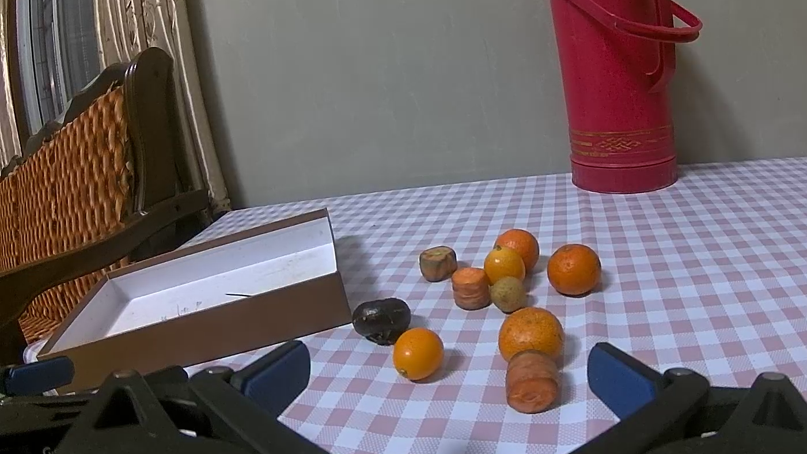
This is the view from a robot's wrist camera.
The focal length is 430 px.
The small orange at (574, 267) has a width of 4.0 centimetres.
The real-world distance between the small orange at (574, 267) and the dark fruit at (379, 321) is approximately 14.5 centimetres.
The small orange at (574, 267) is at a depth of 30.4 centimetres.
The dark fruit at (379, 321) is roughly 4.1 centimetres across.
